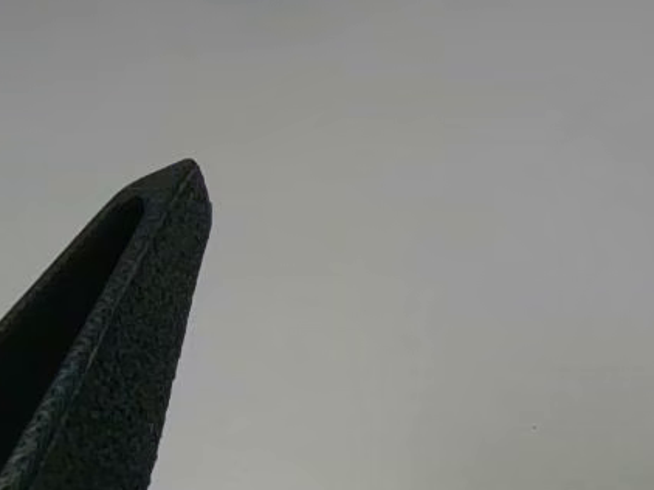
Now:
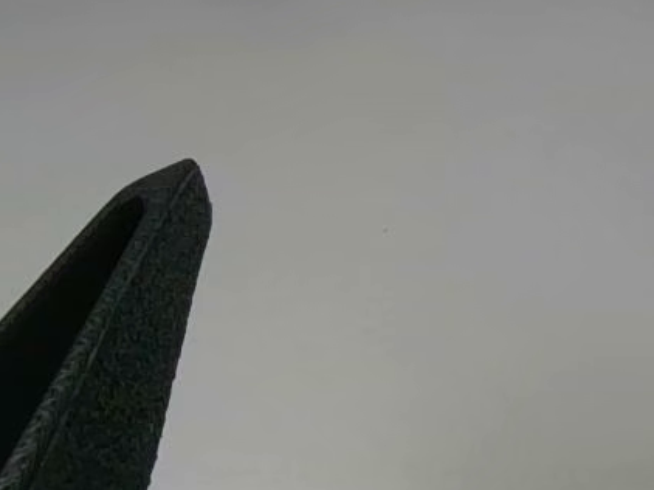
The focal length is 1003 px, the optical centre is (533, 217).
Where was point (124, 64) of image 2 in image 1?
[127, 66]
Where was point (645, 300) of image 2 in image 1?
[642, 298]
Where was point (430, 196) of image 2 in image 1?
[429, 196]
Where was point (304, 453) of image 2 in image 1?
[304, 450]
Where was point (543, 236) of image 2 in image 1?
[541, 236]
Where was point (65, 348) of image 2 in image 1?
on the gripper
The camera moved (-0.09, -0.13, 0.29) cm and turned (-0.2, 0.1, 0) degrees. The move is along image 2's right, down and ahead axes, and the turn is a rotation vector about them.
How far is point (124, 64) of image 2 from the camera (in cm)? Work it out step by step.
In image 1: (127, 66)
Lens distortion: small
Corrected for the turn = (127, 66) rotated by (0.2, -0.1, 0) degrees = (125, 62)
Shift in y = 62 - 64 = -2 px, too small to triangulate
Estimated depth: about 41.3 cm
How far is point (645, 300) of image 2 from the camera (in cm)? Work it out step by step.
In image 1: (642, 298)
Lens distortion: small
Corrected for the turn = (642, 298) rotated by (0.2, -0.1, 0) degrees = (640, 294)
Shift in y = 294 - 300 = -6 px, too small to triangulate
Estimated depth: about 29.8 cm
